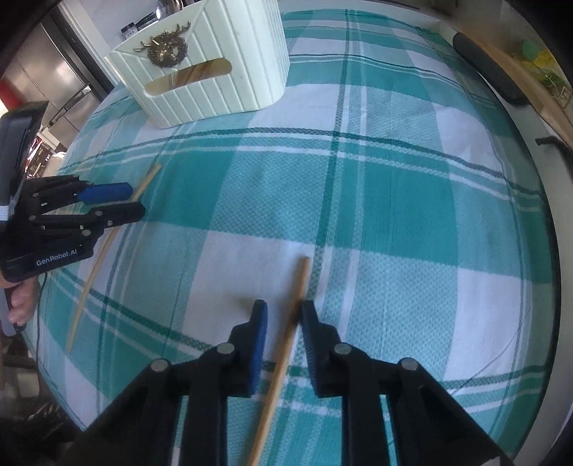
[request] Less than 30 cm between the lens and the spot at (198, 82)?
[reply] Yes.
[request] Estimate the true distance between the spot at (216, 407) and the spot at (390, 99). No need to be exact.
[reply] 26 cm.
[request] Which lies at the greater depth: the spot at (434, 170) or the spot at (216, 407)?
[reply] The spot at (434, 170).
